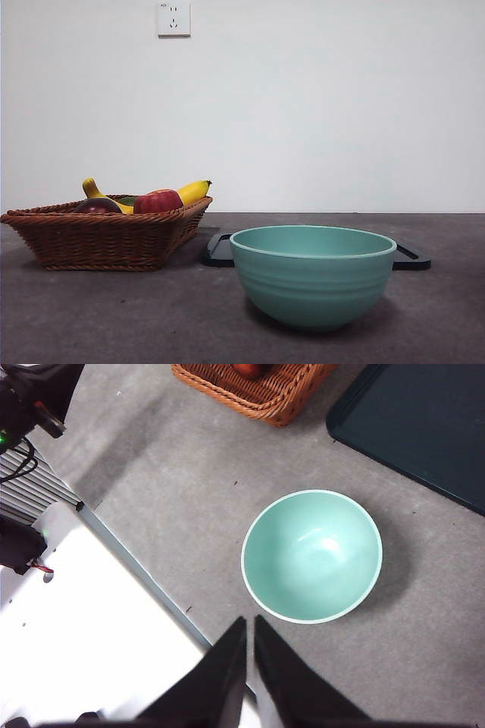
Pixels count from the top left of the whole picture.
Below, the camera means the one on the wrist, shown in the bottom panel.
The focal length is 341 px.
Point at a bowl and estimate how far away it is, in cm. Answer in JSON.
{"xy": [311, 555], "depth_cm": 34.1}
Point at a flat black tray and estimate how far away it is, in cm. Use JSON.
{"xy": [419, 428], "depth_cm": 34.6}
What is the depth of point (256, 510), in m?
0.39
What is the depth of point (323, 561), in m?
0.34
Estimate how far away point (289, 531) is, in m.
0.34
